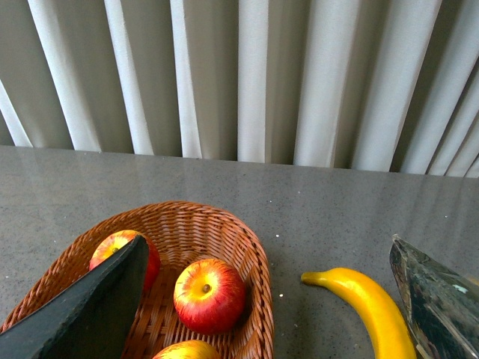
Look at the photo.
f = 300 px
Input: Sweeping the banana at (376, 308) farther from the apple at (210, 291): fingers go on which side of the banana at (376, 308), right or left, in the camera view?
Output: left
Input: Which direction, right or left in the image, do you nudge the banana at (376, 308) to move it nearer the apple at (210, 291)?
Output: left
